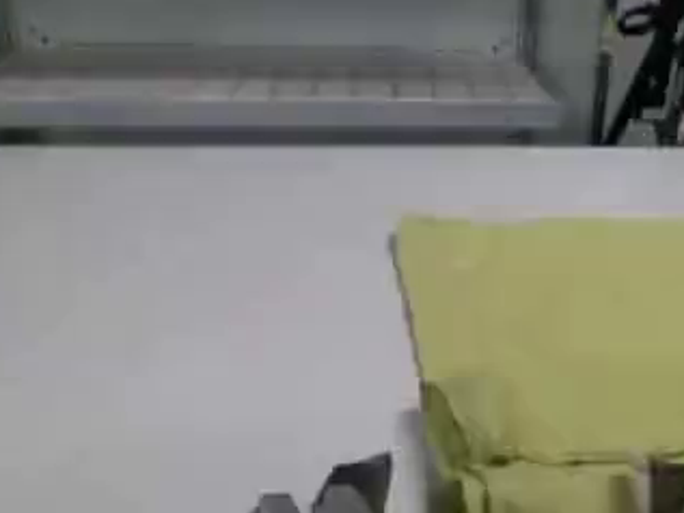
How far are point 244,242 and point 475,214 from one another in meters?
0.144

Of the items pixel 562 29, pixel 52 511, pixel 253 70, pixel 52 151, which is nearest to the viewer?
pixel 52 511

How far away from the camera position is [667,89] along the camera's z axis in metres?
1.173

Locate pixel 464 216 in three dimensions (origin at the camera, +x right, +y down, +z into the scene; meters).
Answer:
(0.079, -0.025, 0.450)

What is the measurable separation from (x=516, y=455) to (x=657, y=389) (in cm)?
7.5

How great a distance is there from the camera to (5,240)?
43.8 centimetres

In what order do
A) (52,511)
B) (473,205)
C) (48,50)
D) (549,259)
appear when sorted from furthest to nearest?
(48,50) → (473,205) → (549,259) → (52,511)

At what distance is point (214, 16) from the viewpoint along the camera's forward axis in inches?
53.16

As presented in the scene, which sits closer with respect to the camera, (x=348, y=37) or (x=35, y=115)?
(x=35, y=115)

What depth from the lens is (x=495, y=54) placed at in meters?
1.327

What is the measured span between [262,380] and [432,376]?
69mm

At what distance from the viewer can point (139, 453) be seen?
0.258 m

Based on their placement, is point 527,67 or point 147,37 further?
point 147,37

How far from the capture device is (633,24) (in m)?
1.246

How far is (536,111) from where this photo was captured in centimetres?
98.9

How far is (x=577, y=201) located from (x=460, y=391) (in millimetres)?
255

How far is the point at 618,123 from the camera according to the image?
1326 millimetres

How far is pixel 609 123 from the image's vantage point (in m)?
1.362

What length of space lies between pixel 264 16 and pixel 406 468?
4.011ft

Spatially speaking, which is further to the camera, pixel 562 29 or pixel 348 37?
pixel 348 37

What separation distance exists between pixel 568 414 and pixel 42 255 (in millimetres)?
297

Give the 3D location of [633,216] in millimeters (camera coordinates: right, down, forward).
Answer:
(190, -27, 443)

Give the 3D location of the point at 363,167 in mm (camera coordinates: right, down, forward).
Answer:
(19, -67, 549)
